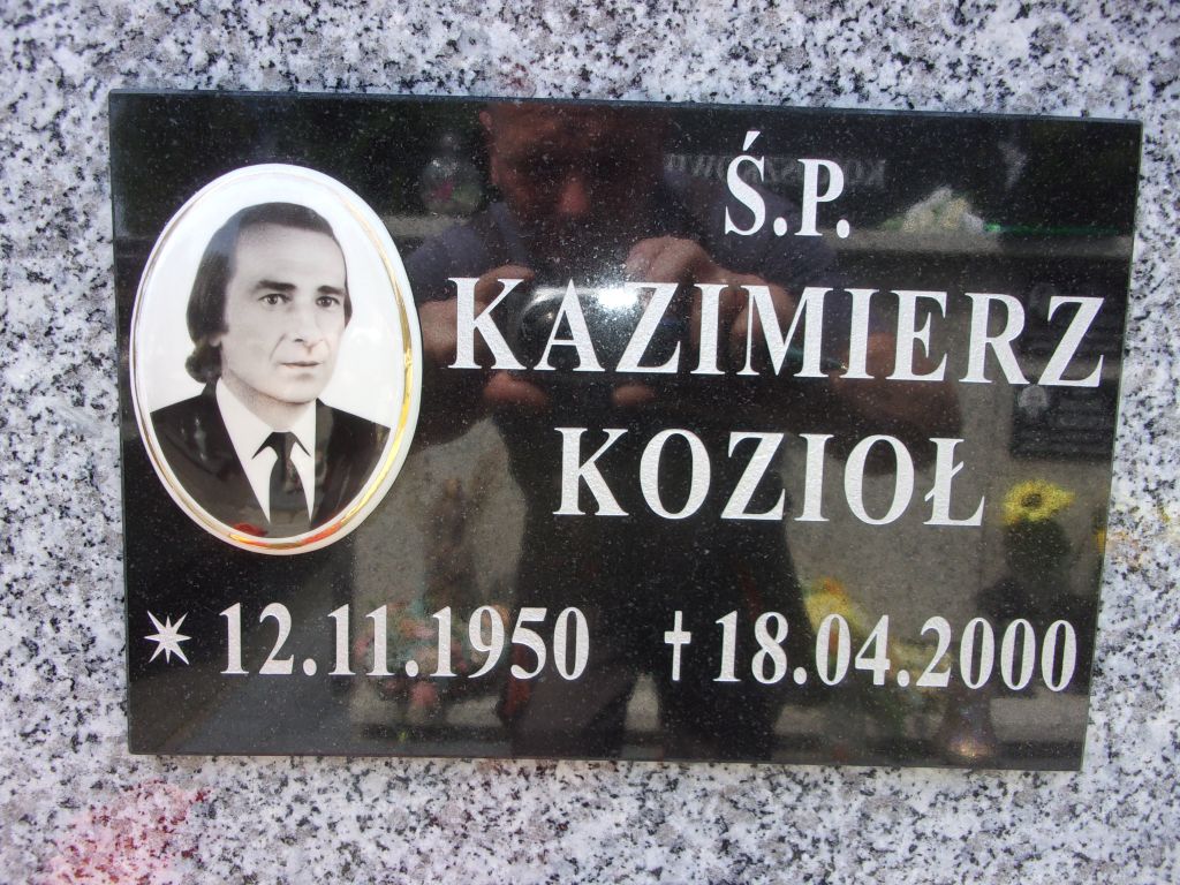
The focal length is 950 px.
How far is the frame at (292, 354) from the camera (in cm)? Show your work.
Opposite edges: (275, 164), (275, 554)
True size: about 11.5 cm
Size in pixels = 554 - 164 = 390 px
Distance from the camera = focal length * true size / size in pixels = 950 * 11.5 / 390 = 28.0 cm
